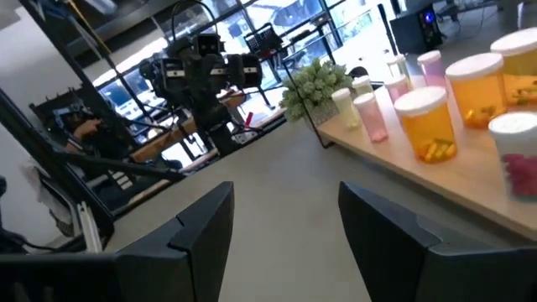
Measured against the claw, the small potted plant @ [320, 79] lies right.
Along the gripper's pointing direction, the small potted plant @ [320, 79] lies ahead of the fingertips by 43.5 centimetres.
